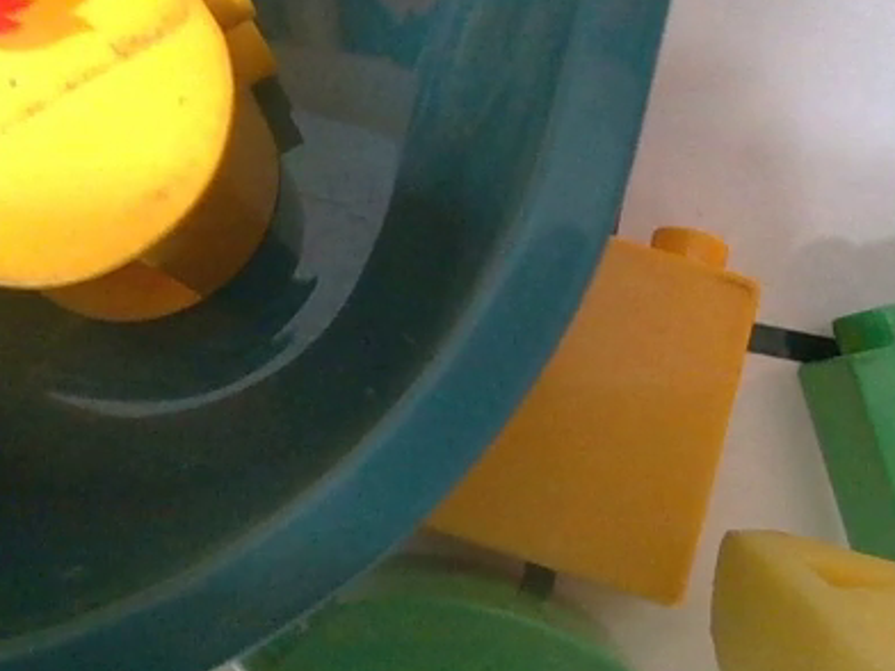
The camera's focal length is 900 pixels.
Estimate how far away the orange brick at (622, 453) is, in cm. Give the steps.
Physical size: about 4.0 cm
Opposite edges: (547, 570), (738, 277)
Size in pixels = sqrt((738 - 547)^2 + (570 - 277)^2) = 350 px
Depth = focal length * physical size / size in pixels = 900 * 4.0 / 350 = 10.3 cm
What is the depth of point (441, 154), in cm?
11.7
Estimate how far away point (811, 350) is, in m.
0.119
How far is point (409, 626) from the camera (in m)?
0.085
